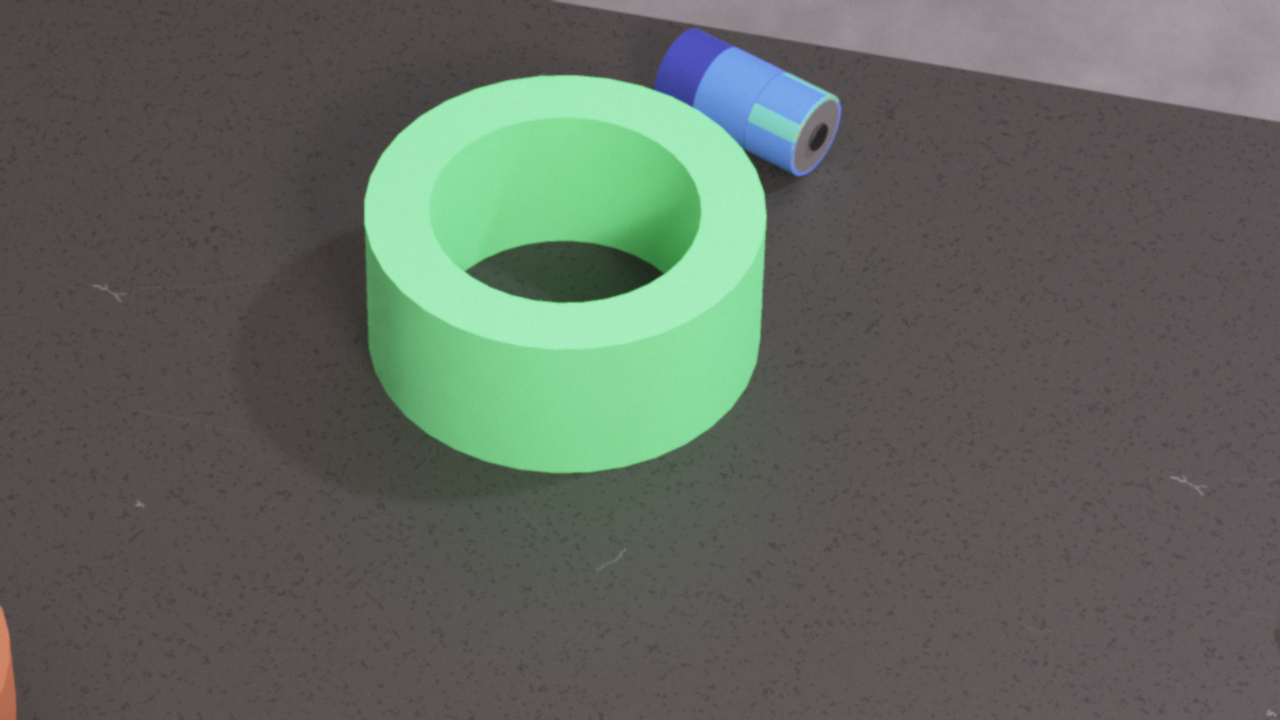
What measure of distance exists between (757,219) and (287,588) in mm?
167

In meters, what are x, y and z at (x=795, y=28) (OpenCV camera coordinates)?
(0.081, -0.173, 2.493)

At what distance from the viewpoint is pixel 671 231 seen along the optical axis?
1368 mm

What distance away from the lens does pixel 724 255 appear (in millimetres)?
1318

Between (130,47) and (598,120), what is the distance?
0.562 feet

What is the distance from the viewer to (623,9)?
2501 mm

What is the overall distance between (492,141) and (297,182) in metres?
0.08

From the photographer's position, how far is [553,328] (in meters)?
1.30

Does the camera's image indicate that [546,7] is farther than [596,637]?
Yes

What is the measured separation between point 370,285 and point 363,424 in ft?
0.13

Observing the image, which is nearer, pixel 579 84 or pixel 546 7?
pixel 579 84

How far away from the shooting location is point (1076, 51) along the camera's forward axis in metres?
2.48

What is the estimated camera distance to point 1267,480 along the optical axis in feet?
4.36

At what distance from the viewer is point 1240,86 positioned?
2467 millimetres

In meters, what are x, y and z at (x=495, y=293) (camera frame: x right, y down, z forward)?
(-0.039, -0.018, 1.306)

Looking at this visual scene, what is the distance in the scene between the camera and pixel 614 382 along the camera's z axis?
130.3 centimetres

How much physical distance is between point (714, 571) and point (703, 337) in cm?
6.4

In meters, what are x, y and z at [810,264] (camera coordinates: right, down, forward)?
(0.049, -0.028, 1.386)

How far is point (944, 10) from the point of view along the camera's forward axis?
2.50 meters

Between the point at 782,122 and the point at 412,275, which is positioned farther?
the point at 782,122

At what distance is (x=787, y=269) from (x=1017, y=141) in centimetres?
9.0

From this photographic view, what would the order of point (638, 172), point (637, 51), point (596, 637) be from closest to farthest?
point (596, 637) < point (638, 172) < point (637, 51)

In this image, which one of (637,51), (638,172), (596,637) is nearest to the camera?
(596,637)
